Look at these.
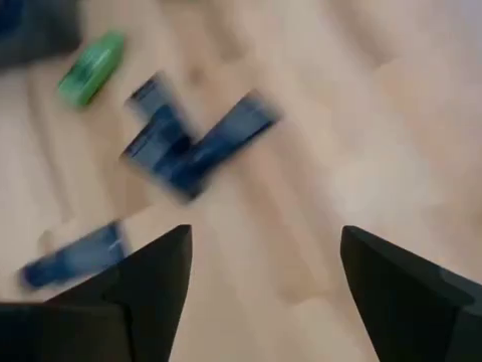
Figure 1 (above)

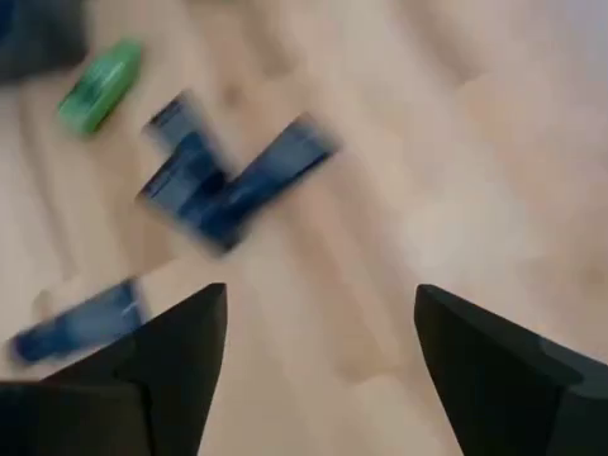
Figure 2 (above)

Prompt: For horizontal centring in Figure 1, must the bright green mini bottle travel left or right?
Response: Right.

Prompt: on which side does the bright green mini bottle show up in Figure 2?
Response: Left.

